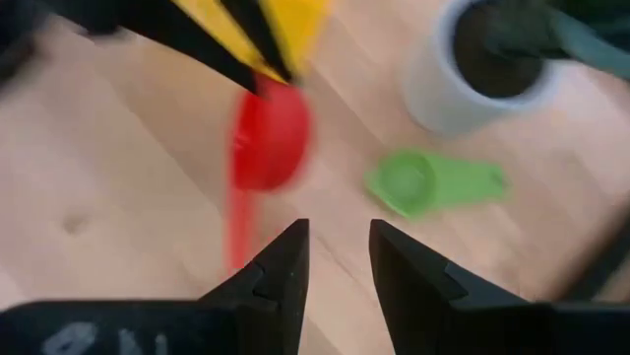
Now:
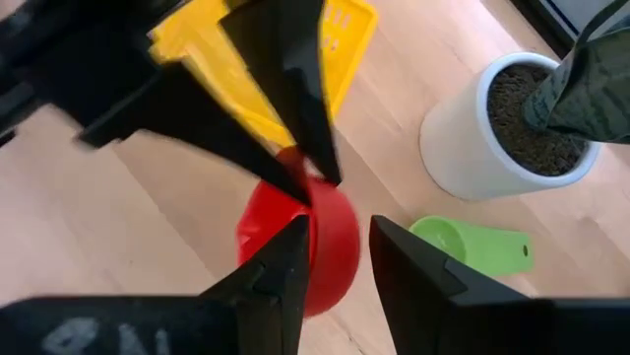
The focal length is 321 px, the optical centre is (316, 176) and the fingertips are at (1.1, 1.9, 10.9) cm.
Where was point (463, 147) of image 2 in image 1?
[430, 80]
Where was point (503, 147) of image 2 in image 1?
[464, 76]
